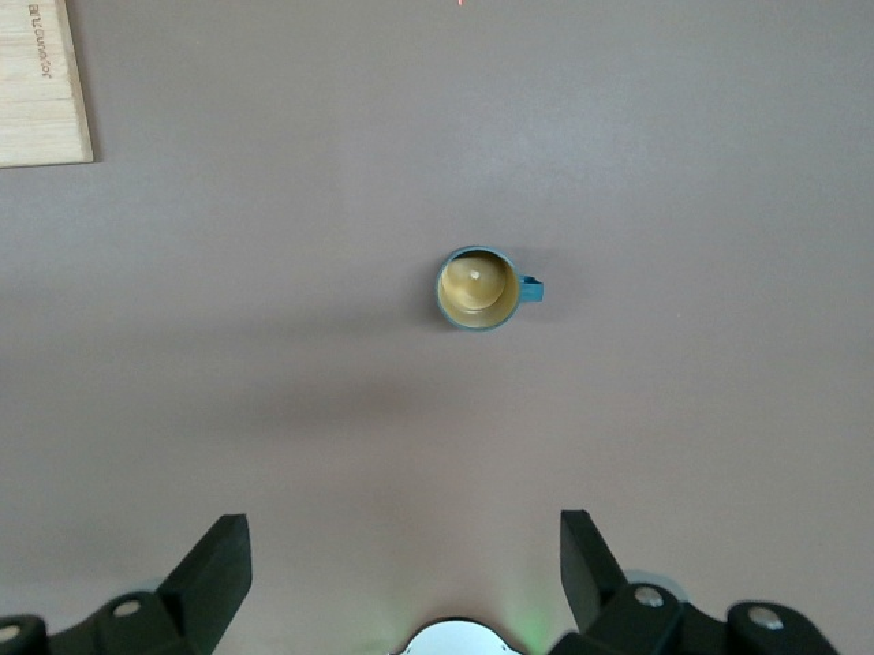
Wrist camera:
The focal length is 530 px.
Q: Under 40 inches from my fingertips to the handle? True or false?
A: True.
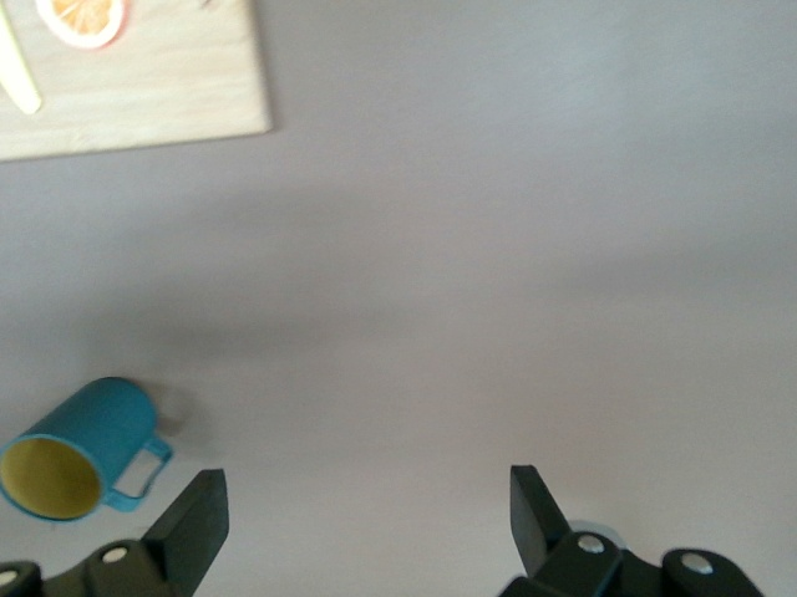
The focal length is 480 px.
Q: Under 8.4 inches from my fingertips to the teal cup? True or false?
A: False.
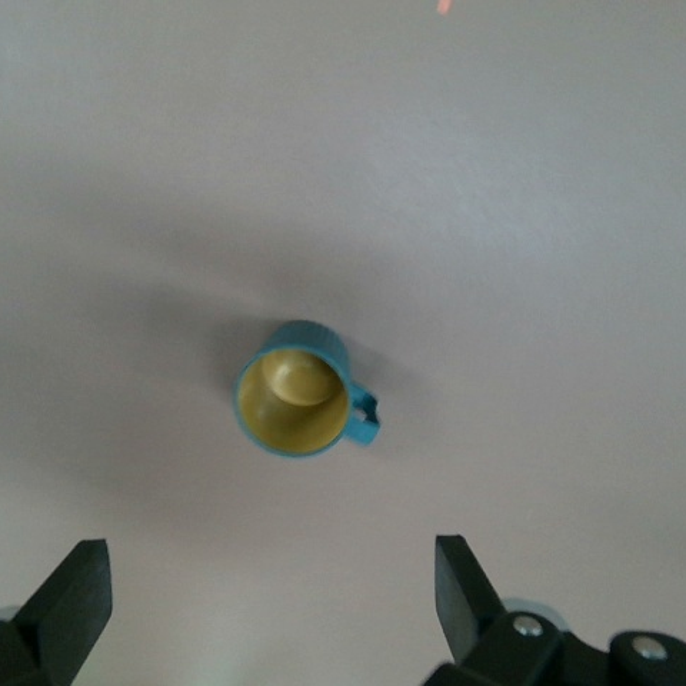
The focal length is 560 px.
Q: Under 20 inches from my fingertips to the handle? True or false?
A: True.
